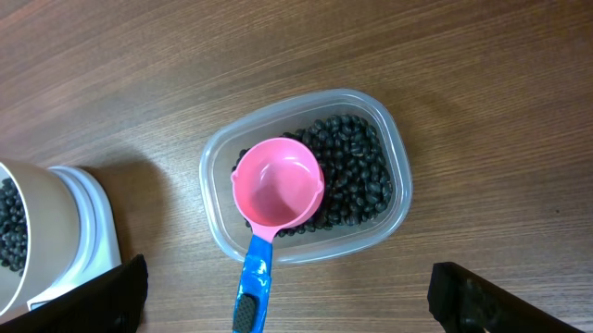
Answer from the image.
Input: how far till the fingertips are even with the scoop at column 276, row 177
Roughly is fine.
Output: 17 centimeters
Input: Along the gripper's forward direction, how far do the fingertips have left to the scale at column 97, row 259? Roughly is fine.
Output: 20 centimeters
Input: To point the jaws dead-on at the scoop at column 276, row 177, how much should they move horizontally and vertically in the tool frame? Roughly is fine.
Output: Left: 2 centimeters; down: 5 centimeters
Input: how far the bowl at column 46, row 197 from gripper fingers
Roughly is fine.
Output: 32 centimeters
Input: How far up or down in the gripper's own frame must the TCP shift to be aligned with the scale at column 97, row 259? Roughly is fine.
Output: Down: 17 centimeters
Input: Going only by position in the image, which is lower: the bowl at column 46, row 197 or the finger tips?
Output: The finger tips
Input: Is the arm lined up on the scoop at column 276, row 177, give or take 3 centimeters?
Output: No
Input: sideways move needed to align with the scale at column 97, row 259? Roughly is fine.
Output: Left: 23 centimeters
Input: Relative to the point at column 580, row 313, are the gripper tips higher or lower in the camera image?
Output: Higher
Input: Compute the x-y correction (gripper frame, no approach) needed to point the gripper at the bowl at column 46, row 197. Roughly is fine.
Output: Left: 25 centimeters; down: 8 centimeters
